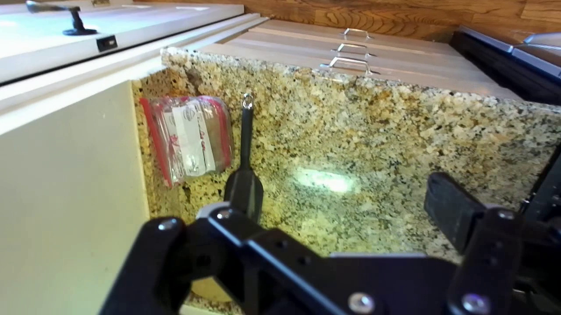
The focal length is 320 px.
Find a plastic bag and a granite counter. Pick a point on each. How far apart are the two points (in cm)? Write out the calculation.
Plastic bag: at (190, 135), depth ≈ 64.4 cm
Granite counter: at (350, 131), depth ≈ 64.7 cm
Gap in the image plane ≈ 32.1 cm
Depth gap = 64.7 - 64.4 = 0.3 cm
Straight-line distance = √(gap in the image plane² + depth gap²) = √(32.1² + 0.3²) = 32.1 cm
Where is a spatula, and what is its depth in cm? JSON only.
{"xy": [245, 184], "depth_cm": 14.9}
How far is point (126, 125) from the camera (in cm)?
59.8
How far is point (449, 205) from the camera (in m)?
0.141
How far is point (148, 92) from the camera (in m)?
0.613
